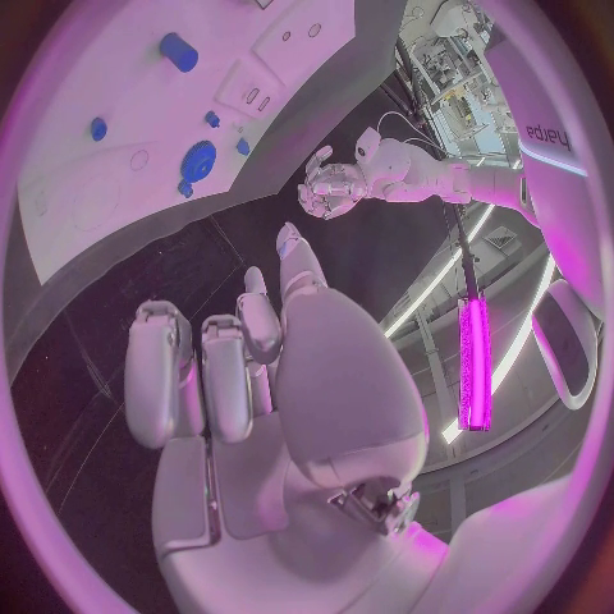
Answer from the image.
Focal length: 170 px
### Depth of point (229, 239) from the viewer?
about 89.5 cm

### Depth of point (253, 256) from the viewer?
about 95.5 cm

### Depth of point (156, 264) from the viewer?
about 59.1 cm

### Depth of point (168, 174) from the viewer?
about 17.5 cm

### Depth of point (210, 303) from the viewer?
about 76.7 cm

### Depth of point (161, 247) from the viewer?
about 61.5 cm

